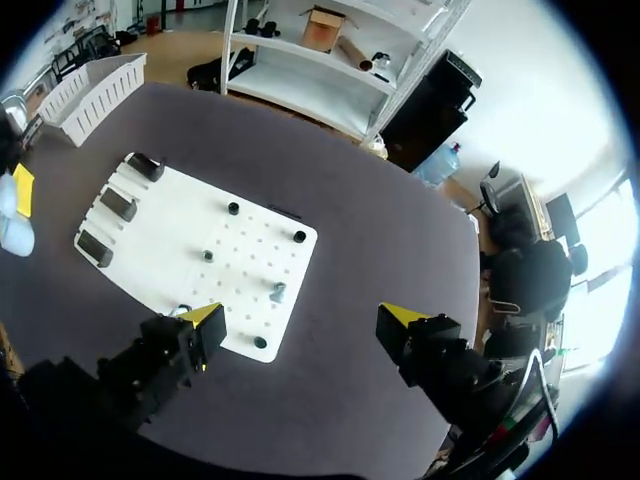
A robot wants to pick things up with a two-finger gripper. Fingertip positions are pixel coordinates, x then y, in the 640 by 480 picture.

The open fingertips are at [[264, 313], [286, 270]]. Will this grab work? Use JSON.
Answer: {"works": true}

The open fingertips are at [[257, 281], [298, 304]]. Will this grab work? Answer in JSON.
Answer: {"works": true}

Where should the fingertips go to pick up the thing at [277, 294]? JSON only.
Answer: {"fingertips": [[265, 312], [289, 273]]}

